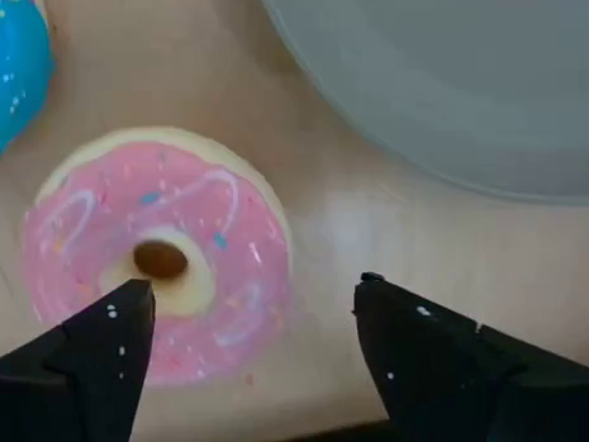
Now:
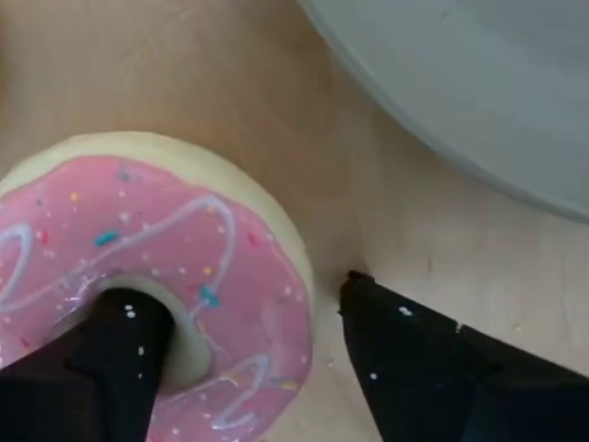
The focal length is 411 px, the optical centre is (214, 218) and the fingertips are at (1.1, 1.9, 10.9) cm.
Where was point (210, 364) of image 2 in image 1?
[216, 293]
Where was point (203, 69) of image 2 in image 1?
[209, 81]
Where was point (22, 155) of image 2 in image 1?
[73, 146]
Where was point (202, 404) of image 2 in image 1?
[210, 325]
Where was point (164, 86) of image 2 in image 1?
[179, 95]
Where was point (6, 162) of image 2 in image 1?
[60, 152]
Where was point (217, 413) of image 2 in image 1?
[222, 331]
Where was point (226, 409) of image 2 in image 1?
[228, 327]
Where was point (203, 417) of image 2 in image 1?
[211, 335]
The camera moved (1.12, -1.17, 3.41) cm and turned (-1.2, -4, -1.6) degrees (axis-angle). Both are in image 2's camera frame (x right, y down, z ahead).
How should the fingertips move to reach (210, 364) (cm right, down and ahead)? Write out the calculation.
Match in image 1: (216, 293)
Lens distortion: small
With the camera's turn undone = (216, 293) rotated by (1.2, 4, 1.6) degrees = (243, 285)
Disparity in y = 285 − 364 = -79 px
Pixels from centre = 285 − 218 = 67 px
Depth = (focal length × move down − pixels from centre × move ahead) ÷ disparity = (411 × (-1.17) − 67 × 3.41) ÷ (-79) = (-480.87 − 228.47) ÷ (-79) = -709.34 ÷ (-79) = 9.0 cm
Right of the camera = (x − centre x) × depth ÷ focal length = (210 − 214) × 9.0 ÷ 411 = -0.1 cm
Down from the camera = (y − centre y) × depth ÷ focal length = (364 − 218) × 9.0 ÷ 411 = 3.2 cm
Offset = (right, down, depth) − fingertips = (-0.1, 3.2, 9.0) − (1.1, 1.9, 10.9) = (-1.2, 1.3, -1.9) cm
Between the fingers? yes
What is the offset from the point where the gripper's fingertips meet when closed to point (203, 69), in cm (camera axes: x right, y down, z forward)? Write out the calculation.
Match in image 1: (209, 81)
Lens distortion: small
With the camera's turn undone = (209, 81) rotated by (1.2, 4, 1.6) degrees = (242, 71)
Disparity in x = 242 − 203 = 39 px
Pixels from centre = 242 − 214 = 28 px
Depth = (focal length × move right − pixels from centre × move ahead) ÷ disparity = (411 × 1.12 − 28 × 3.41) ÷ 39 = (460.32 − 95.48) ÷ 39 = 364.84 ÷ 39 = 9.4 cm
Right of the camera = (x − centre x) × depth ÷ focal length = (203 − 214) × 9.4 ÷ 411 = -0.3 cm
Down from the camera = (y − centre y) × depth ÷ focal length = (69 − 218) × 9.4 ÷ 411 = -3.4 cm
Offset = (right, down, depth) − fingertips = (-0.3, -3.4, 9.4) − (1.1, 1.9, 10.9) = (-1.4, -5.3, -1.5) cm
Between the fingers? no
